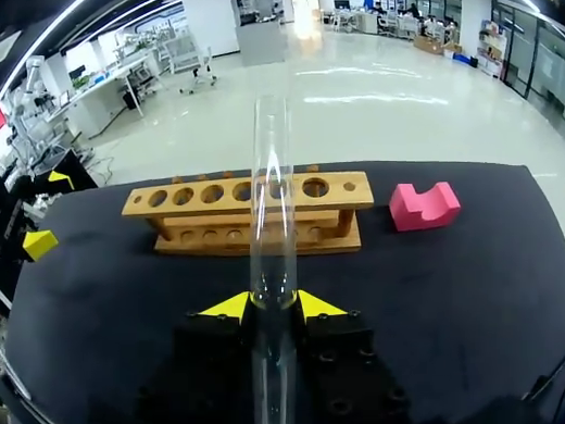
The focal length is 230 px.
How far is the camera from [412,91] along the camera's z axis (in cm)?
227.7

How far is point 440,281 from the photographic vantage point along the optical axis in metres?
0.200

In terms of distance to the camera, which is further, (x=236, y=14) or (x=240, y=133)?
(x=236, y=14)

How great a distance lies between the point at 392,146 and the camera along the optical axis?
1643 mm

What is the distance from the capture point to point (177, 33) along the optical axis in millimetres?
3278

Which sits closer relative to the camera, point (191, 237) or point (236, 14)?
point (191, 237)

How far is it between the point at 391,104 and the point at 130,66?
3478 millimetres

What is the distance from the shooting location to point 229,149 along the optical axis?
1.769 meters

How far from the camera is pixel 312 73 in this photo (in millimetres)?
2708

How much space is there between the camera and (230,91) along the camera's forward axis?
254.8cm

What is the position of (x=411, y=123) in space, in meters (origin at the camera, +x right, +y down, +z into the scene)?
(1.236, -0.845, 1.833)

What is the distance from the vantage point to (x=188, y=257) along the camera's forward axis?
252mm

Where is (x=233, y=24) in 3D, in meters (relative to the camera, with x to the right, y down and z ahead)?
(-0.972, -3.741, 3.364)

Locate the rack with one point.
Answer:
(245, 213)

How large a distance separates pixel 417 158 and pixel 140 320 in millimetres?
1892

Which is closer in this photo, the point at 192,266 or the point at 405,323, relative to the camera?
the point at 405,323

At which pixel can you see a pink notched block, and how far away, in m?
(424, 207), 0.233 m

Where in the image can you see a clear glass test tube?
(272, 273)

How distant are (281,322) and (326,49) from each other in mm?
4687

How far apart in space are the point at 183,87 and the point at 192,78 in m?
0.206
